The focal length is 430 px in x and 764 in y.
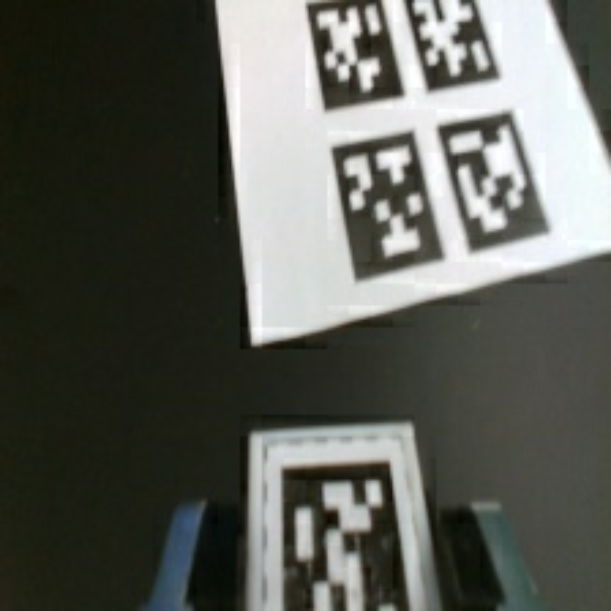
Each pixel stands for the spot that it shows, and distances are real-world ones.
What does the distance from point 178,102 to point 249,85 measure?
38 millimetres

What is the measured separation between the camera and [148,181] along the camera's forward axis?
212 mm

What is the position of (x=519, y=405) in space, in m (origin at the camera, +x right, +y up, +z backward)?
(0.096, -0.027, -0.198)

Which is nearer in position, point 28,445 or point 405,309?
point 28,445

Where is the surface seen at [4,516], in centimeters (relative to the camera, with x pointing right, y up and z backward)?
(-11.7, -4.6, -16.4)

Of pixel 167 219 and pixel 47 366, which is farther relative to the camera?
pixel 167 219

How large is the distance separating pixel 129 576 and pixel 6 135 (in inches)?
5.53

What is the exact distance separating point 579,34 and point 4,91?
13.10 inches

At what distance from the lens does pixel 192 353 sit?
0.19 metres

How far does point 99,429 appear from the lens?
0.580 feet

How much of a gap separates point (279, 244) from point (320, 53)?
77 mm

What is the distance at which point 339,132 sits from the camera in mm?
232

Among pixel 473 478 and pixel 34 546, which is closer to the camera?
pixel 34 546

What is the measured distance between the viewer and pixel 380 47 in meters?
0.25

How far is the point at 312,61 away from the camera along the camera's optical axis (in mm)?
244

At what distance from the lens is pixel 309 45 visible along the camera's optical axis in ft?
0.81

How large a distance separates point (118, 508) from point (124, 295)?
0.05 m

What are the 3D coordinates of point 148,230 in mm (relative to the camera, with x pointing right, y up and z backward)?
(-76, 19, -204)

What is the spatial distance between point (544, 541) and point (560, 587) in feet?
0.04

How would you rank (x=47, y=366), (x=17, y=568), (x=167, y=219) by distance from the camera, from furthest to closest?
(x=167, y=219), (x=47, y=366), (x=17, y=568)

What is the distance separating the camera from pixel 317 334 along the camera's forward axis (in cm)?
19.8

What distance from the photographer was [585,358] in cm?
20.8

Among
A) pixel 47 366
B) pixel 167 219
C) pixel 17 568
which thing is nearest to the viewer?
pixel 17 568
